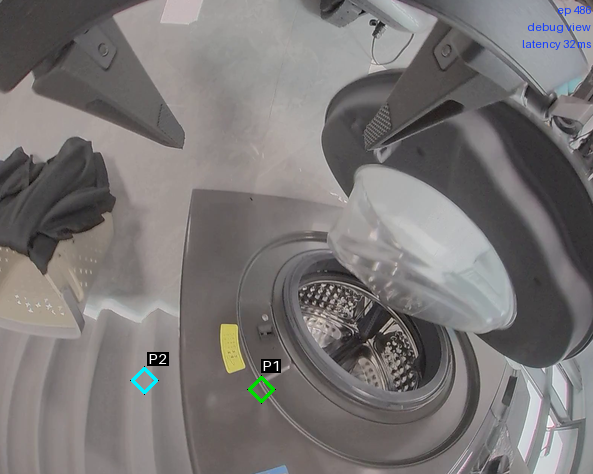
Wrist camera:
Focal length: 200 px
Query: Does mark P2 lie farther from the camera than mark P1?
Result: yes
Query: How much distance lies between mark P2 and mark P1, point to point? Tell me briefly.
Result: Mark P1 lies at a distance from mark P2 of about 24.7 inches.
